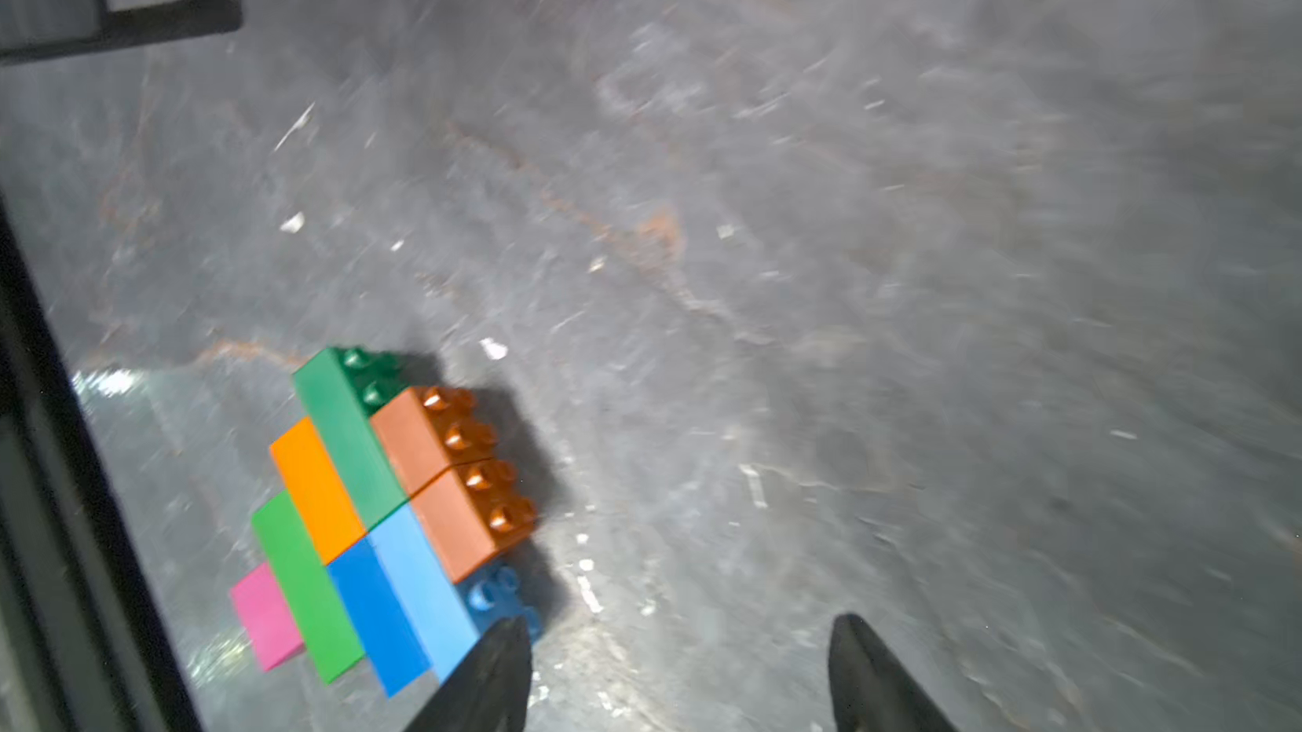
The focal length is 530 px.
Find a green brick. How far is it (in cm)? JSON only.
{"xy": [316, 606], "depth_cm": 18.9}
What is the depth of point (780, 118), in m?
0.209
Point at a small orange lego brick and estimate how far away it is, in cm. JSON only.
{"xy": [431, 436], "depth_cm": 18.6}
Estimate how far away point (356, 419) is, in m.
0.192
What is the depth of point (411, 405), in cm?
18.8
